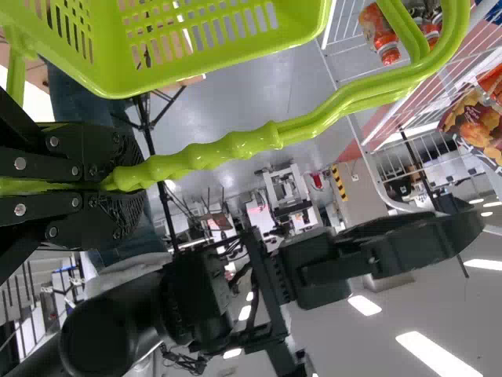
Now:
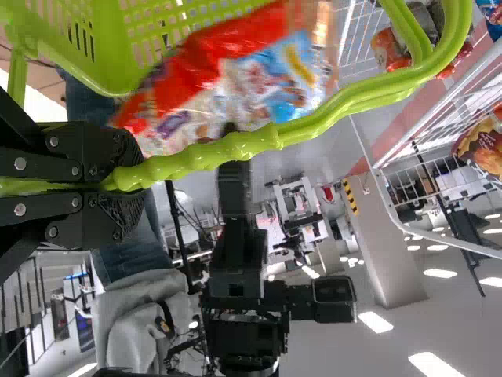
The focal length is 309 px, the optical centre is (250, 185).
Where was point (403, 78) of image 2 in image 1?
moved
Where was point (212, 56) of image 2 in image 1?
moved
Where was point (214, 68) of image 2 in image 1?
moved
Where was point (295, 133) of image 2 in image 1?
moved
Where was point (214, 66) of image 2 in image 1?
moved
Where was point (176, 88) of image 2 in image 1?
moved
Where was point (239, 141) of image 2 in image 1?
moved
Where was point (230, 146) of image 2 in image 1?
moved
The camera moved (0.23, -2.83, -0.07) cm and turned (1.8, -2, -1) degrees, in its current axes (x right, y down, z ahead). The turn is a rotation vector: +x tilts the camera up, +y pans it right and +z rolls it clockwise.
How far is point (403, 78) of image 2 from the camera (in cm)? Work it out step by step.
Match in image 1: it moved, so can't triangulate
Depth by eye ≈ 16.2 cm
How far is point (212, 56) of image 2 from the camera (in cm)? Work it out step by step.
Match in image 1: it moved, so can't triangulate
Depth by eye ≈ 24.2 cm
